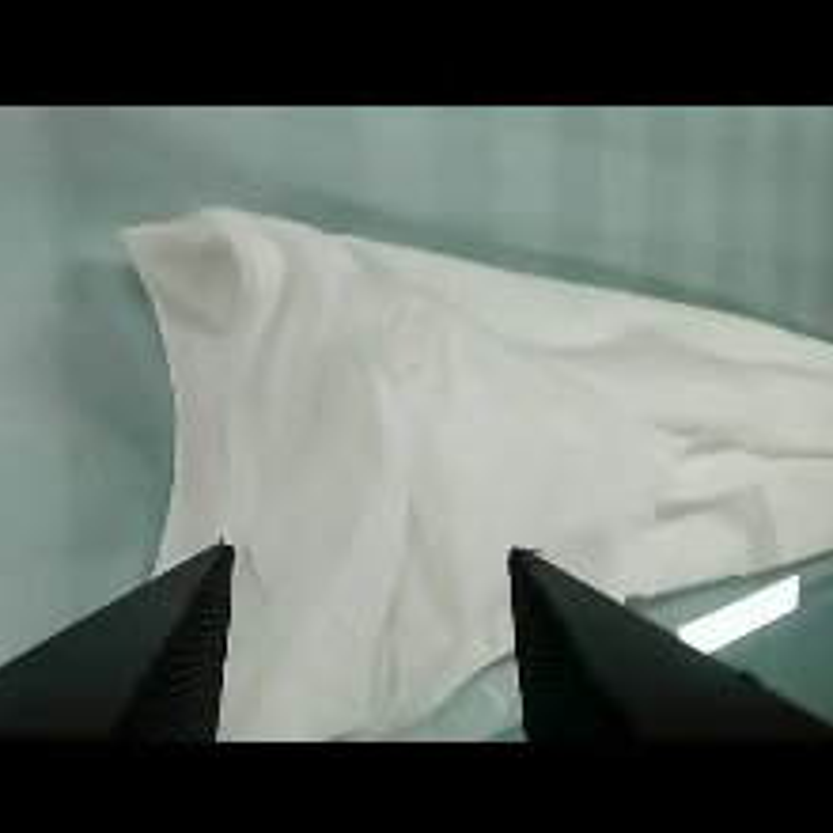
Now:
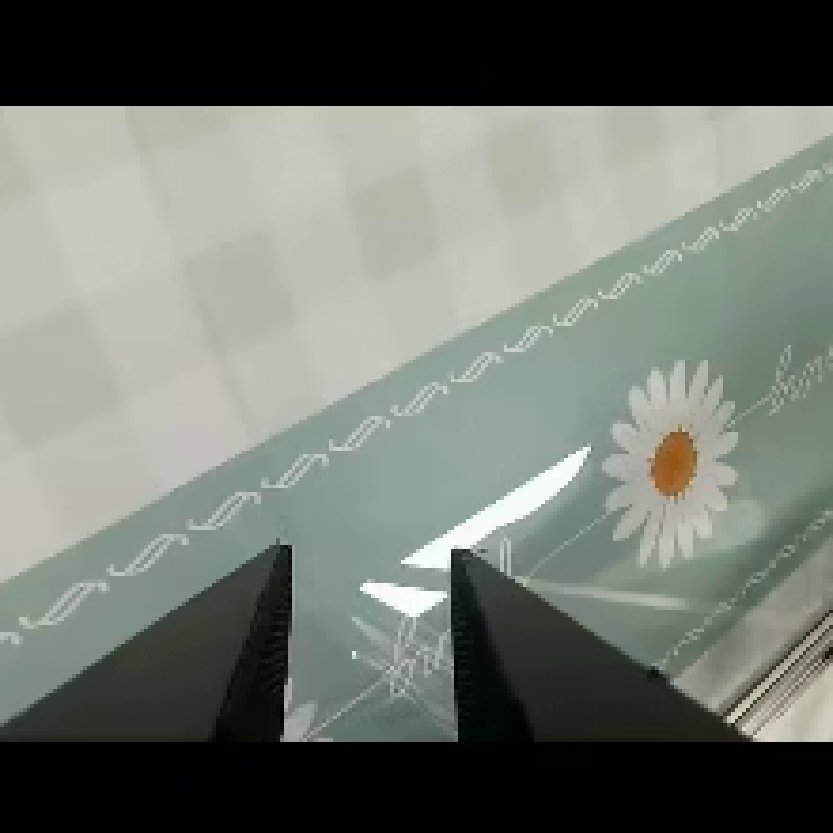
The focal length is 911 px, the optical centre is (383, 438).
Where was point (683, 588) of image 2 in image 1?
out of view
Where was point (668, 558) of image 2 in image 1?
out of view
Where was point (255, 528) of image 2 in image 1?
out of view
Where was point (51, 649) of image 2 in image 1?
out of view
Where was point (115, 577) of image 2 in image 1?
out of view
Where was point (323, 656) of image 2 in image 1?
out of view
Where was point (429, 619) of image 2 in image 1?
out of view
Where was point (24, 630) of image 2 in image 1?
out of view
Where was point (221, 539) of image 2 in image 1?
out of view
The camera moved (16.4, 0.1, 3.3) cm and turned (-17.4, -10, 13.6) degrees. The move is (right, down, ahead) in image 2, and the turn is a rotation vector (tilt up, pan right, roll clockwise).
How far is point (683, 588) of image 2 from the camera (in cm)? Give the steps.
In image 1: out of view, so can't triangulate
Estimated depth ≈ 54.5 cm
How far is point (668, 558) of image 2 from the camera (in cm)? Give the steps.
In image 1: out of view, so can't triangulate
Estimated depth ≈ 53.2 cm
